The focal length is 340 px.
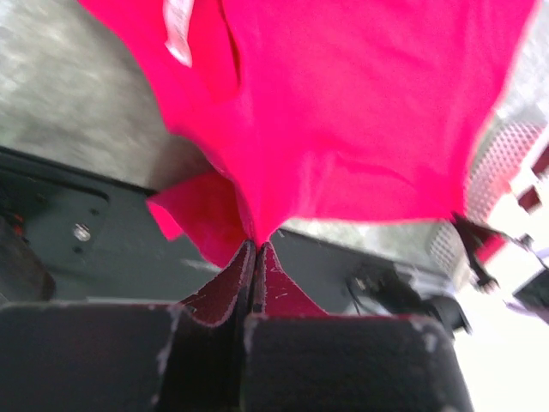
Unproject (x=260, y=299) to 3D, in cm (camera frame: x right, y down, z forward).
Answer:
(-0.3, 2.3, 8.3)

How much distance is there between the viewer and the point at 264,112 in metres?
0.333

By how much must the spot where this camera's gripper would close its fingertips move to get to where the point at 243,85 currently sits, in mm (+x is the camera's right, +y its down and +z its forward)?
(-20, -123, 138)

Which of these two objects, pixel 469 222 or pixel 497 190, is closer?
pixel 469 222

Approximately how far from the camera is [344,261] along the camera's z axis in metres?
0.538

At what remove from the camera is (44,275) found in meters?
0.190

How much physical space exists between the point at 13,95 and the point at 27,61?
1.04 inches

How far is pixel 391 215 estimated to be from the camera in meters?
0.525

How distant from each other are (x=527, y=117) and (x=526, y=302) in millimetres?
438

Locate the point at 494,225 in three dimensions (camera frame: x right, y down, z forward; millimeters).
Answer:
(396, 31, 595)

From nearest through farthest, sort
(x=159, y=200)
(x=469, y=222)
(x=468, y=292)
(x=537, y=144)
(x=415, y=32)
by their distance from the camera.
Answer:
1. (x=159, y=200)
2. (x=415, y=32)
3. (x=469, y=222)
4. (x=537, y=144)
5. (x=468, y=292)

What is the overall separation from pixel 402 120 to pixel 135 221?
36.6 centimetres

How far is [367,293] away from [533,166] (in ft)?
1.209

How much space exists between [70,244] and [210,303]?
0.270m

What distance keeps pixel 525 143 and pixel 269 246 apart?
2.022 ft

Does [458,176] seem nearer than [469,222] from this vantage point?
No

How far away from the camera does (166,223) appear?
1.077 feet

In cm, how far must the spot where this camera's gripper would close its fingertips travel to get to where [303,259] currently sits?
34.1

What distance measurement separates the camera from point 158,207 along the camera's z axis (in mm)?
312

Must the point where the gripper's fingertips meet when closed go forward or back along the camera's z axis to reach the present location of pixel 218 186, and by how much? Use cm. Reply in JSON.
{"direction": "forward", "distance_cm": 17.2}

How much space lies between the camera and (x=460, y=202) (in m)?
0.585

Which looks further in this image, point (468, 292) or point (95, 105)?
point (468, 292)

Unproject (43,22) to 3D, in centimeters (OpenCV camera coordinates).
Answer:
(-15.5, -12.5, 22.5)

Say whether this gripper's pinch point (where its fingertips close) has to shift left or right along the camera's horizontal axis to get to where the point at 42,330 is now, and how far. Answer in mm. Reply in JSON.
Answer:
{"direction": "left", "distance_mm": 17}

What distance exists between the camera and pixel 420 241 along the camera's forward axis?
0.654 metres

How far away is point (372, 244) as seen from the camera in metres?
0.567

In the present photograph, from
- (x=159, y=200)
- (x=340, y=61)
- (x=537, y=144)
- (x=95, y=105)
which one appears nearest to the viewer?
(x=95, y=105)
